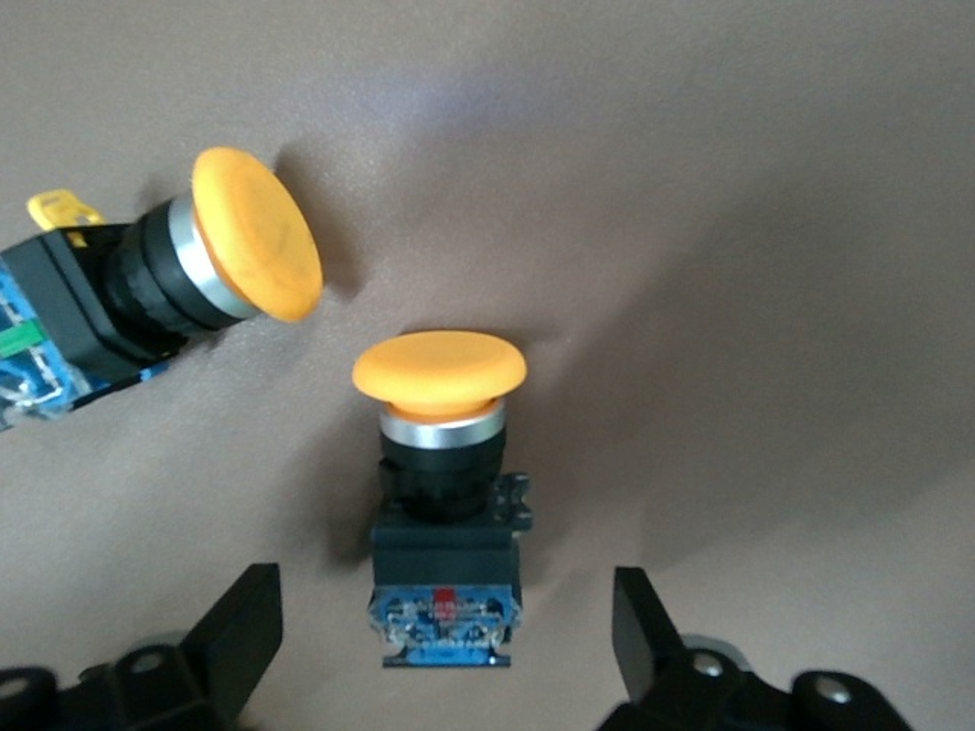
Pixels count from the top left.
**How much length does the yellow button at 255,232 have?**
close to 1.5 in

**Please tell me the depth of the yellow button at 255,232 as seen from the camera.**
I'd say 4.6 in.

